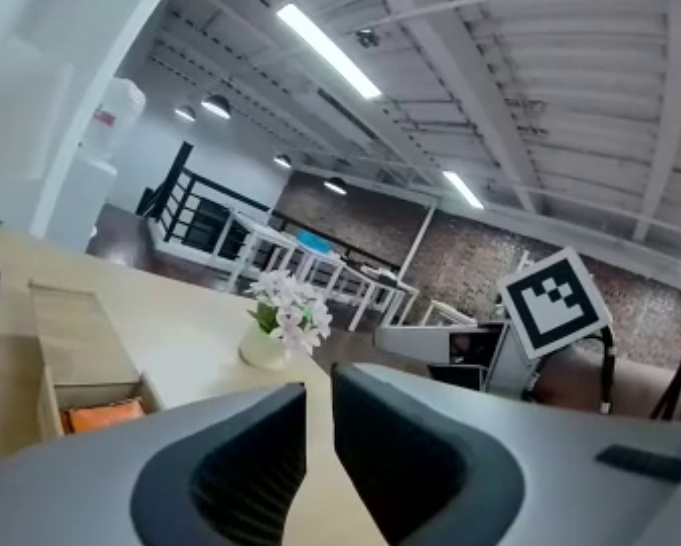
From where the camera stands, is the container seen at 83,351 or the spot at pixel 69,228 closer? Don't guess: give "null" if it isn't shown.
the container seen at 83,351
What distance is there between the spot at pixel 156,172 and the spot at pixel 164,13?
7.5 ft
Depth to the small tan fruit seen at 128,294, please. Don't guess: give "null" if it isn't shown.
null
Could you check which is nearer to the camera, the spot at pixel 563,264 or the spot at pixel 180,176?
the spot at pixel 563,264
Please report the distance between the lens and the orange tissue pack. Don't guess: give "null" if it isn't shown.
0.8 ft
